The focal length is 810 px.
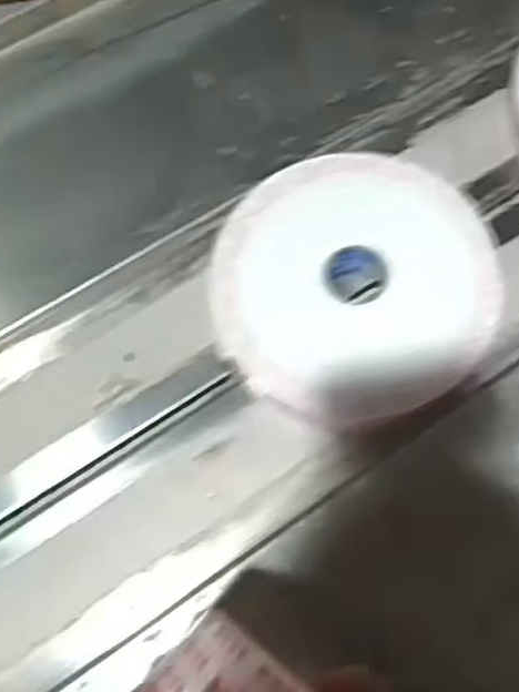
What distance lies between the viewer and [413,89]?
56.8 centimetres

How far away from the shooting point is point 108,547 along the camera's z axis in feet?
1.72

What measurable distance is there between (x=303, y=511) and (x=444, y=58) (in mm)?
339

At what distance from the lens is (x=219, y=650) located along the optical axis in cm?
32.1

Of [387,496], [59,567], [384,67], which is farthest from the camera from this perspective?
[384,67]

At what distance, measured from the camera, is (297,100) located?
571 mm

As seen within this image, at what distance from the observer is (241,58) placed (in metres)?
0.57

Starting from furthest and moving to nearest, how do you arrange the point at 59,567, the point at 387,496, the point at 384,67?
the point at 384,67 → the point at 59,567 → the point at 387,496

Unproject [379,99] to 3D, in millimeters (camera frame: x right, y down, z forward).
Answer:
(87, -178, 570)

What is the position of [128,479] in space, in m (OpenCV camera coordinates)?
(-0.081, 0.083, 0.534)

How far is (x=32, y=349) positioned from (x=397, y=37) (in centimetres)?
33.9

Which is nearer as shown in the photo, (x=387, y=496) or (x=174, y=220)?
(x=387, y=496)

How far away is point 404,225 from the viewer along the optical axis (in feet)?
1.71

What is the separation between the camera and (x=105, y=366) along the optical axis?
546 mm

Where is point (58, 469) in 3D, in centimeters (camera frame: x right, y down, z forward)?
(-12.6, 7.7, 54.1)

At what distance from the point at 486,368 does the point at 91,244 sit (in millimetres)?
288

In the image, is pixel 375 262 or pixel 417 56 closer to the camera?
pixel 375 262

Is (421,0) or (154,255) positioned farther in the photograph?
(421,0)

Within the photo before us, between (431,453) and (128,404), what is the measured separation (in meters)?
0.20

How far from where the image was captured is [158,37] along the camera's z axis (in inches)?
23.81

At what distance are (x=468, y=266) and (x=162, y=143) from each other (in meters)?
0.23

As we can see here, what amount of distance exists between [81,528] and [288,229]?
22.7 cm

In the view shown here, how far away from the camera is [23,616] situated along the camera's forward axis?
517mm
